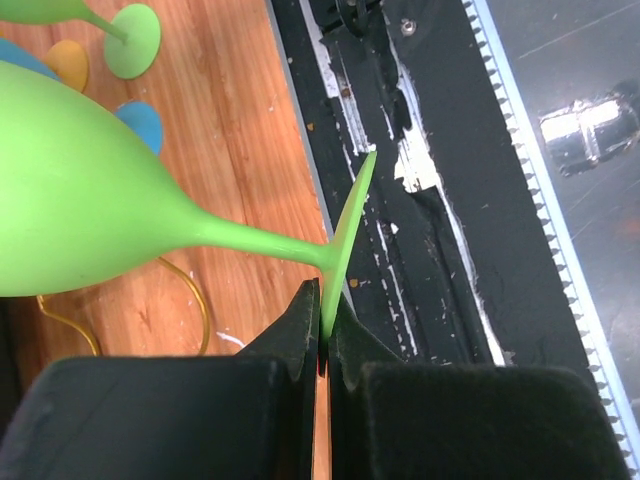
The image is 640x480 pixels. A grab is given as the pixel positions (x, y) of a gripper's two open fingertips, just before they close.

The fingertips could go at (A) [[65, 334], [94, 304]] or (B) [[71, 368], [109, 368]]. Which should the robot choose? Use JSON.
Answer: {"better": "A", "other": "misses"}

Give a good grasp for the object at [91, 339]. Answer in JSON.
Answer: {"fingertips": [[72, 330], [90, 313]]}

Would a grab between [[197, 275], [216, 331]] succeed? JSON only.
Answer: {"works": false, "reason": "too_narrow"}

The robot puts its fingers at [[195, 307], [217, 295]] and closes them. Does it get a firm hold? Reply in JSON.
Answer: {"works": true}

